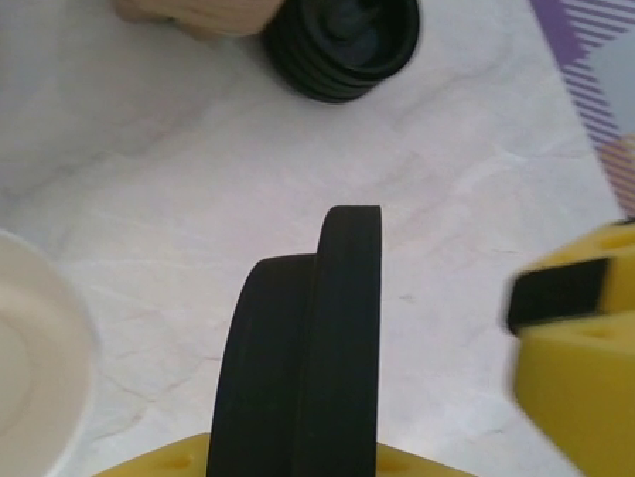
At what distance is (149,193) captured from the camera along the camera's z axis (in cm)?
29.5

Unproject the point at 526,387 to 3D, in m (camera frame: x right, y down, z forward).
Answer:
(0.039, 0.027, 0.104)

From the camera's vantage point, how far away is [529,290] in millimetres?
133

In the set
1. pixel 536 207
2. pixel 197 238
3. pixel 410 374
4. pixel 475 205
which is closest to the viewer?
pixel 197 238

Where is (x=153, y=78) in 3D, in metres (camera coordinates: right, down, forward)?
(-0.093, -0.091, 0.312)

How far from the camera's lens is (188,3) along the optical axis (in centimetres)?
26.4

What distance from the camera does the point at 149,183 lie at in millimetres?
296

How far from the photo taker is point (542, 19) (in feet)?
1.928

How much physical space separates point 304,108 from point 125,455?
0.230m

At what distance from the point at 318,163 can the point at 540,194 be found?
206 mm

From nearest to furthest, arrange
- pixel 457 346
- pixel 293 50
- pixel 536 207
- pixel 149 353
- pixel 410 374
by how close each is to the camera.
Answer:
pixel 149 353 → pixel 293 50 → pixel 410 374 → pixel 457 346 → pixel 536 207

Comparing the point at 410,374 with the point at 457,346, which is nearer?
the point at 410,374

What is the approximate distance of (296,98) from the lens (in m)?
0.359

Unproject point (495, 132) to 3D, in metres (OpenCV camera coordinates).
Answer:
(0.139, -0.083, 0.449)

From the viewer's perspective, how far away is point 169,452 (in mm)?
80

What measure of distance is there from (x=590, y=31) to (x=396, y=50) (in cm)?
31.6

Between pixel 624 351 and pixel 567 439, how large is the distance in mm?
20

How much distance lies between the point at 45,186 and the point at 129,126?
0.056 m

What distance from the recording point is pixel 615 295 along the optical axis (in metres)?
0.127

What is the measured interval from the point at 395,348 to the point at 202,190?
154mm

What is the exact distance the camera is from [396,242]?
14.67 inches

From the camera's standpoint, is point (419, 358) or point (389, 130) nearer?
point (419, 358)

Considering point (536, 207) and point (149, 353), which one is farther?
point (536, 207)
